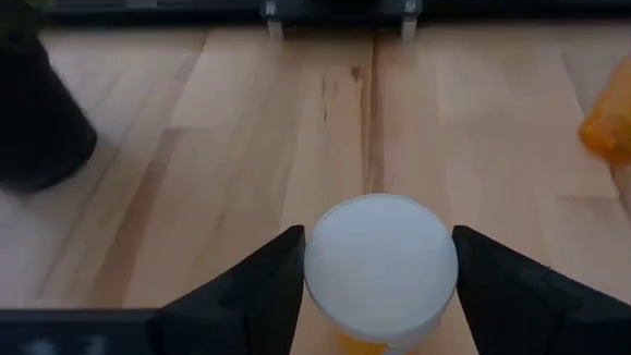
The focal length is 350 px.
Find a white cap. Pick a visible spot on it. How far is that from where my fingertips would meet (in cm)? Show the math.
Where the fingertips would meet: pixel (384, 246), depth ~ 11.0 cm
White cap: pixel (381, 257), depth ~ 10.1 cm
Ahead = object depth - fingertip depth = 10.1 - 11.0 = -0.9 cm
Right of the fingertips ~ -0.1 cm
Down from the fingertips ~ 0.2 cm
Total distance = sqrt(ahead**2 + right**2 + down**2) = sqrt((-0.9)**2 + (-0.1)**2 + 0.2**2) = 0.9 cm
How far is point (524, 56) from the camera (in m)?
0.26
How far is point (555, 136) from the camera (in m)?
0.22
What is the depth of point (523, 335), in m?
0.07
